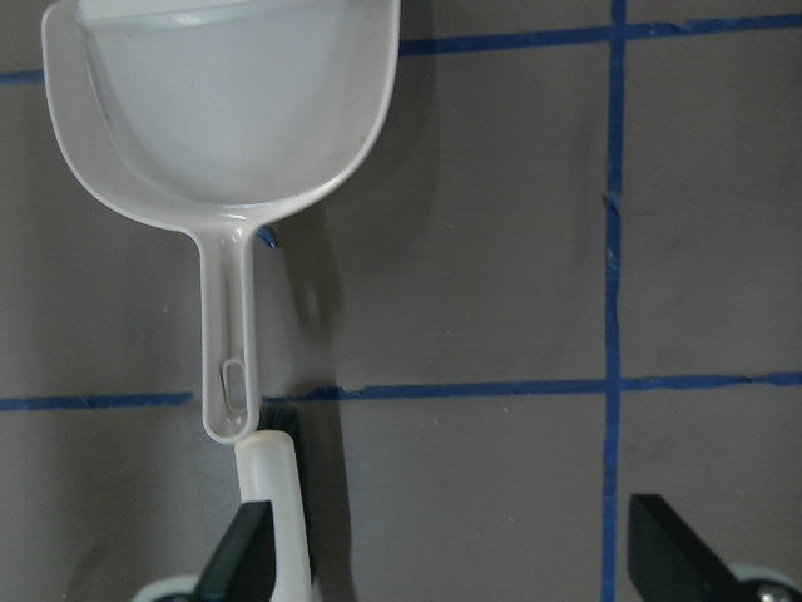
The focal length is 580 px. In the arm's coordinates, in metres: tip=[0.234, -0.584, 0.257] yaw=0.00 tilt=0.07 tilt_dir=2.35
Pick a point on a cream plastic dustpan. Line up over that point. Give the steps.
Cream plastic dustpan: pixel (207, 116)
Where the gripper would land: (438, 358)
Gap right in the picture ~ -0.155 m
Gap up in the picture ~ 0.173 m
Picture right, in the arm's axes = (cos(yaw), sin(yaw)) = (cos(0.00), sin(0.00)) = (1.000, 0.000)
Picture up, in the arm's axes = (-sin(yaw), cos(yaw)) = (0.000, 1.000)
Move = gap right * picture right + gap up * picture up = -0.155 * (1.000, 0.000) + 0.173 * (0.000, 1.000) = (-0.155, 0.173) m
New position = tip + move = (0.234, -0.584) + (-0.155, 0.173) = (0.079, -0.411) m
Distance to move = sqrt((-0.155)**2 + 0.173**2) = 0.232 m
Lined up before moving (within 0.02 m)? 0.232 >= 0.02, so no
